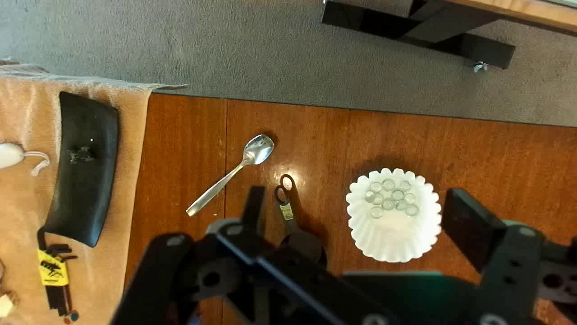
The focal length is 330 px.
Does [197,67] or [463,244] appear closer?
[463,244]

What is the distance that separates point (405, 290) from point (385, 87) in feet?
4.11

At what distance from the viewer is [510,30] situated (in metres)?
1.15

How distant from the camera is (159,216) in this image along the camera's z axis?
0.61m

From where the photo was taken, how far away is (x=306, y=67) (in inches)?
50.30

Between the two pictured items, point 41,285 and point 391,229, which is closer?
point 391,229

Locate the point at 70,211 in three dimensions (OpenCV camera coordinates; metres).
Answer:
(-0.409, 0.087, 0.616)

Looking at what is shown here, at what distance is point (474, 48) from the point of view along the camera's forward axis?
113.4cm

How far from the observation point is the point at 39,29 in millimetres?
1391

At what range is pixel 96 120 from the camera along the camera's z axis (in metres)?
0.57

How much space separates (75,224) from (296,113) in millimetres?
466

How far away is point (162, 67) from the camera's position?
135.6cm

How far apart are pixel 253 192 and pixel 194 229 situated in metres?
0.50

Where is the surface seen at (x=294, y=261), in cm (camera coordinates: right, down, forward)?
(0.1, 2.7, 9.2)

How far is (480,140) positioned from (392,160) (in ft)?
0.42

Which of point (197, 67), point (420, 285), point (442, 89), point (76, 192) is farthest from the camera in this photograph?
point (197, 67)

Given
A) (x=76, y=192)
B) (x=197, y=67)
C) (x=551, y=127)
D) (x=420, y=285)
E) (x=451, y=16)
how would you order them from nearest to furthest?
(x=420, y=285), (x=551, y=127), (x=76, y=192), (x=451, y=16), (x=197, y=67)

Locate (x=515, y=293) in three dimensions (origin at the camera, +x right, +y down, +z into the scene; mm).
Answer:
(54, 31, 80)

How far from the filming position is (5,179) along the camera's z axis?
63.4cm

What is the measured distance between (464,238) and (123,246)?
2.119ft

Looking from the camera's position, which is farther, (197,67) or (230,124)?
(197,67)

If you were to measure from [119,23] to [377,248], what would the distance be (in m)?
1.36

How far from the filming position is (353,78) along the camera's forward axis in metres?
1.26
